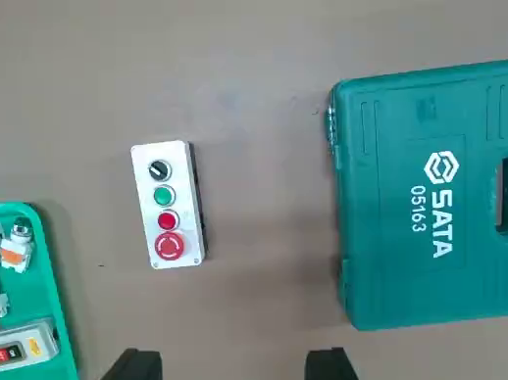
If a report wrongly lists one of the green SATA case near column 434, row 247 or the larger red emergency stop button near column 169, row 244 as the smaller, which one does it list? the green SATA case
Which would be more likely to stick out past the edges of a small coaster if placed on it, the green SATA case near column 434, row 247 or the larger red emergency stop button near column 169, row 244? the green SATA case
Imagine wiping the image blank with a sideways stroke beginning at the left border. Does the larger red emergency stop button near column 169, row 244 vanish ahead of the centre point? yes
